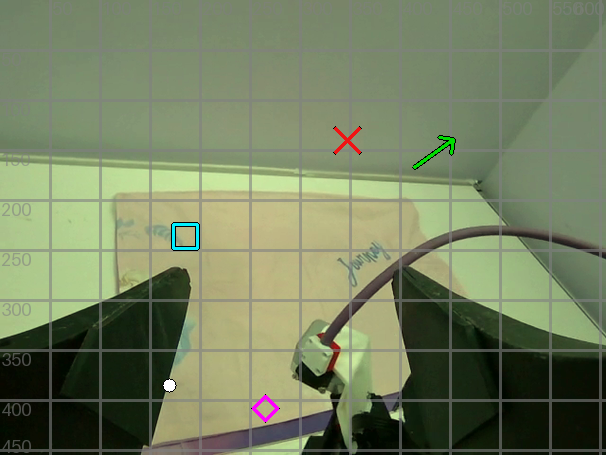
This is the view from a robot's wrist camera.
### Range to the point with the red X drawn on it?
About 804 millimetres from the camera.

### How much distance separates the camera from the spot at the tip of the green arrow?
Its depth is about 890 millimetres.

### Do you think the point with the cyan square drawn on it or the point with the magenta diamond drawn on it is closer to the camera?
The point with the magenta diamond drawn on it.

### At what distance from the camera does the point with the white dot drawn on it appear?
I'd estimate 421 millimetres.

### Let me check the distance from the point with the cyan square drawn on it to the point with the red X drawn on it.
Roughly 414 millimetres.

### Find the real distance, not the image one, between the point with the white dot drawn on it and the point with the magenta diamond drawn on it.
Just about 114 millimetres.

